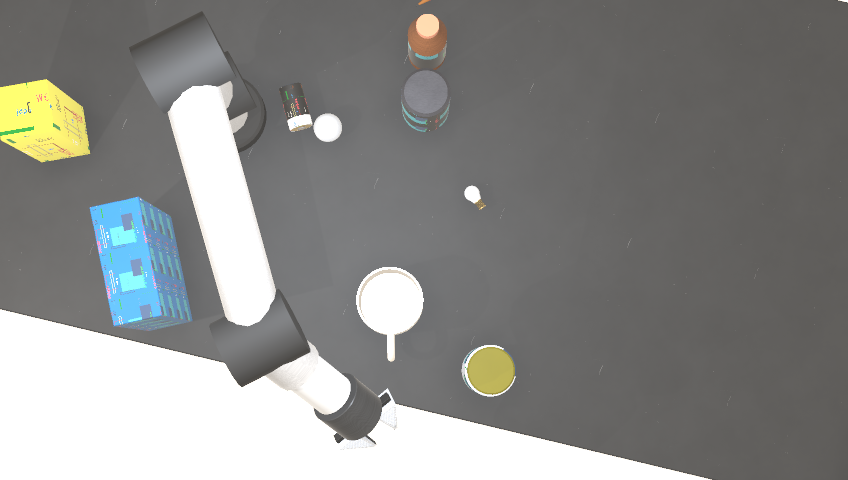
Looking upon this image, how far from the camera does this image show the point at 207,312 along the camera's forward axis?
1884 mm

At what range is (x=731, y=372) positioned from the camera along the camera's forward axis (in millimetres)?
1879

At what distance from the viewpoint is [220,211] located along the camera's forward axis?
1500 mm

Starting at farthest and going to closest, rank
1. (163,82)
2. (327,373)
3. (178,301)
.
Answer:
1. (178,301)
2. (327,373)
3. (163,82)

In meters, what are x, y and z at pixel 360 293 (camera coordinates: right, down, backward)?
(-0.086, 0.073, -1.837)

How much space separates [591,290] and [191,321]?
0.560 meters

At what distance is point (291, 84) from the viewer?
1881mm

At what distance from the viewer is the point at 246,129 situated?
187.2cm

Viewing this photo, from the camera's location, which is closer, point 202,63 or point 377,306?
point 202,63

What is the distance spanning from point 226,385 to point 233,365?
3.529ft

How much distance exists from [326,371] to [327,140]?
1.315 feet

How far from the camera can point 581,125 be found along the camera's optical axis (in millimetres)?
1910

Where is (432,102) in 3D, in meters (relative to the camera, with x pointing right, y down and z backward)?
(0.011, -0.182, -1.789)

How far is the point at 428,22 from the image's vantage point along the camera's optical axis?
5.768ft

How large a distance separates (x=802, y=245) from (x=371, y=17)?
27.09 inches

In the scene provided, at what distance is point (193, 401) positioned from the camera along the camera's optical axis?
8.459 feet

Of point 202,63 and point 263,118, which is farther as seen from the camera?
point 263,118
